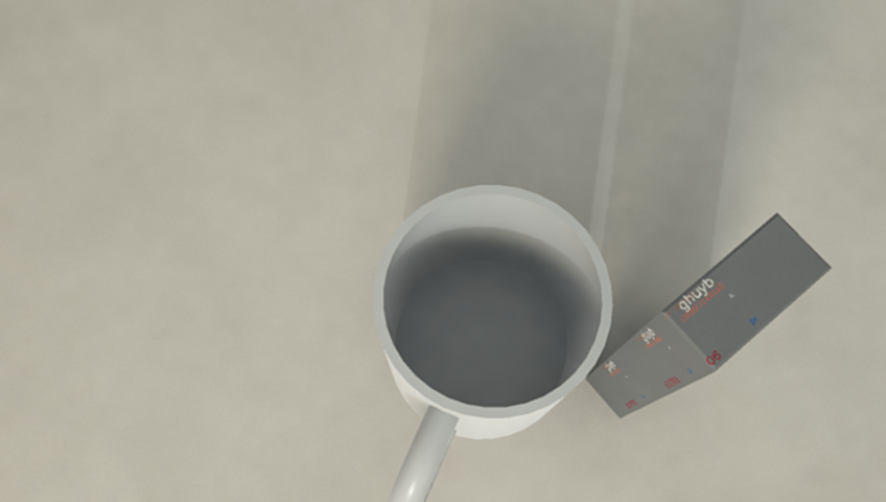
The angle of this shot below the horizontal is 73 deg.
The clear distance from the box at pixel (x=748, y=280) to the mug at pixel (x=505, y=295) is 0.6 centimetres.
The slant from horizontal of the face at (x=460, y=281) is 0 deg.
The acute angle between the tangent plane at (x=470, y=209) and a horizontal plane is 90 deg.
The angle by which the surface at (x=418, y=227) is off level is 89 deg.
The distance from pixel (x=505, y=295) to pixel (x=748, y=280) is 12.4 centimetres.
